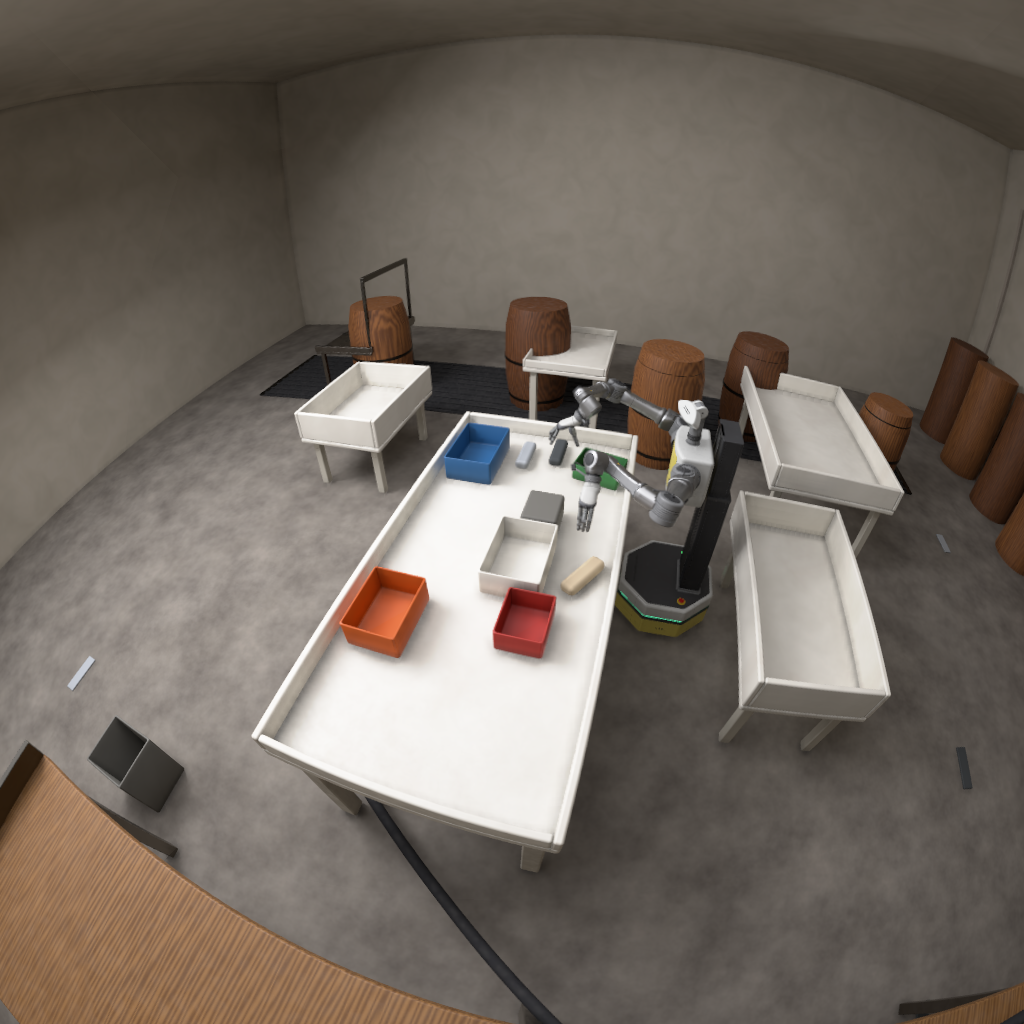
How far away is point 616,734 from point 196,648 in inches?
96.98

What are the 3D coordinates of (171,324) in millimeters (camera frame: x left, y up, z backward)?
(4020, 2214, -4580)

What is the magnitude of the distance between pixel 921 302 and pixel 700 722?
19.797 ft

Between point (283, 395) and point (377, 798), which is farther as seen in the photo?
point (283, 395)

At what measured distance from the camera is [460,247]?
5806 millimetres

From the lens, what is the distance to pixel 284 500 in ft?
11.848

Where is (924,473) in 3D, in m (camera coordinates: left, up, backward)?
(-4.380, 0.409, -3.957)

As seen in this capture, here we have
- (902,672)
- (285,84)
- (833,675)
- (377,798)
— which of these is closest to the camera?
(377,798)

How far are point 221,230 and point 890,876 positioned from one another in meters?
8.431

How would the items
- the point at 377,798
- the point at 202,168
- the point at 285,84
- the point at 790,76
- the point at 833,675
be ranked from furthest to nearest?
the point at 285,84 → the point at 202,168 → the point at 790,76 → the point at 833,675 → the point at 377,798

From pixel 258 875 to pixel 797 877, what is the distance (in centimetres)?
240.9

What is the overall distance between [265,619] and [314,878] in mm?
1588

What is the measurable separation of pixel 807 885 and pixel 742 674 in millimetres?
1111

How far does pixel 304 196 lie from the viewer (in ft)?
18.747

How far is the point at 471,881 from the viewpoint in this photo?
5.433 ft

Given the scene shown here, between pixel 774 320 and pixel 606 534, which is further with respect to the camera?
pixel 774 320

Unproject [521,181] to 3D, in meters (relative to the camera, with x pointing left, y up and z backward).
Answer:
(-0.115, 4.001, -5.063)

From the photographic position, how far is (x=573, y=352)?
4270 mm

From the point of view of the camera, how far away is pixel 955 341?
3.928 metres

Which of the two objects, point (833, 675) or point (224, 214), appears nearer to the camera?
point (833, 675)

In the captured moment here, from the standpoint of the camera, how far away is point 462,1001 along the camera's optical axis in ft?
4.049

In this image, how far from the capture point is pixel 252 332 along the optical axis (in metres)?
5.997

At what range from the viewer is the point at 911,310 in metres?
4.469
